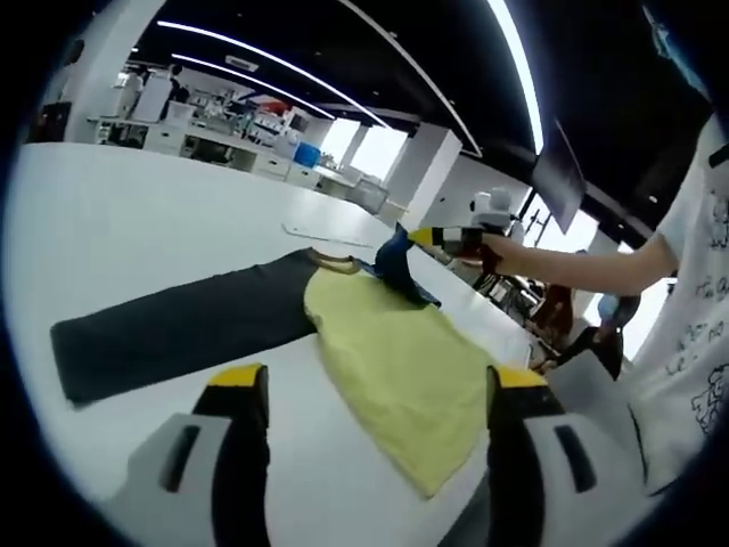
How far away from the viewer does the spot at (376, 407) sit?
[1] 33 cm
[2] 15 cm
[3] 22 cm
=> 3
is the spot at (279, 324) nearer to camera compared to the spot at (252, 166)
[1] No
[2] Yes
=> 2
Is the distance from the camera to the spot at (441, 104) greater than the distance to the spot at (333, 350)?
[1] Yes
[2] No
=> 1
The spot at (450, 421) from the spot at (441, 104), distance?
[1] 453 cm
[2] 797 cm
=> 1
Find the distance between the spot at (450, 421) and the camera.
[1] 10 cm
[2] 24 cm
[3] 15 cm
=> 2
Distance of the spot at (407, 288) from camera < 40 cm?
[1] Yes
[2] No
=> 2
